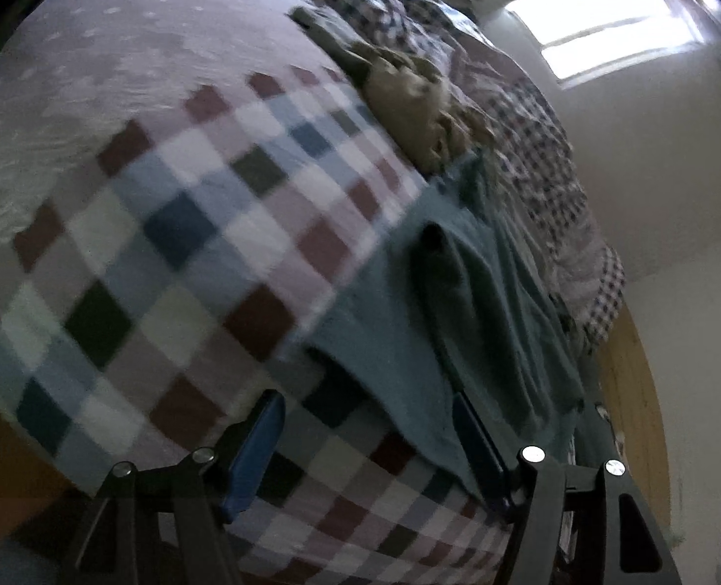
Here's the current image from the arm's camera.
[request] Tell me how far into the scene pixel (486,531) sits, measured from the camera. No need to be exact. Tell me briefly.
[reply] That's 18 centimetres.
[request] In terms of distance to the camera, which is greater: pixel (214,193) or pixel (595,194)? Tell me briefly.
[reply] That's pixel (595,194).
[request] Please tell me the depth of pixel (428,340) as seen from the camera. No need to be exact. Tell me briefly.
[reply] It's 17 centimetres away.
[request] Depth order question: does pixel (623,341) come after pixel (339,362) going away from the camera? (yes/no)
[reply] yes
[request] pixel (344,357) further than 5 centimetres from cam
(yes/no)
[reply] yes
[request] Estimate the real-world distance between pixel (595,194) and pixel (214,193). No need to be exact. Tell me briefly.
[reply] About 164 centimetres.
